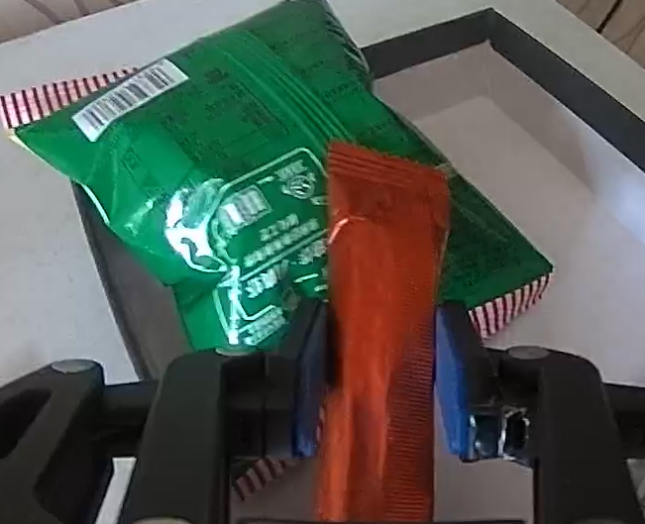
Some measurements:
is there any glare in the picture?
yes, there's bright glare on the shiny plastic of the bag.
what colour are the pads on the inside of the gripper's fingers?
the pads are blue.
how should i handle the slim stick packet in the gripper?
hold it gently by its sides so the wrapper doesn't get crushed or torn.
Estimate depth: the green snack bag @ (247, 168). Roughly is fine.
approx. 18 centimeters
